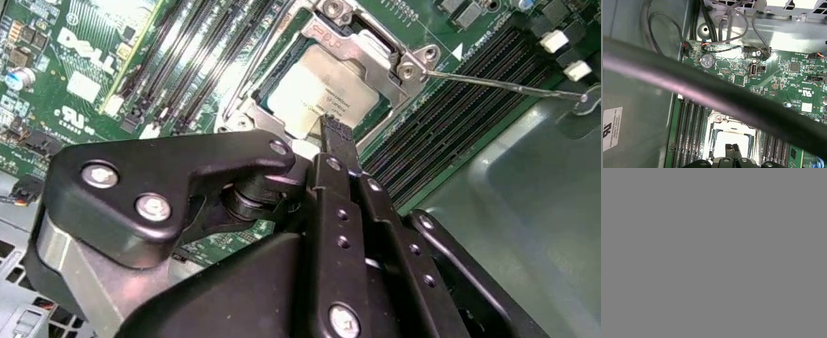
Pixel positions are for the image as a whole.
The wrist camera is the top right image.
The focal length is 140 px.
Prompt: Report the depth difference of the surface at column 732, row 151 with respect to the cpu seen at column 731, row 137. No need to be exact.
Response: -62 millimetres

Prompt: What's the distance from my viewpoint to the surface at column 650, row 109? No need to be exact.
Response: 148 millimetres

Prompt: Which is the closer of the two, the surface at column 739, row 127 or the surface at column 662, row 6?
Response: the surface at column 662, row 6

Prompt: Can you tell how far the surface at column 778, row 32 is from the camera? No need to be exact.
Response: 212 millimetres

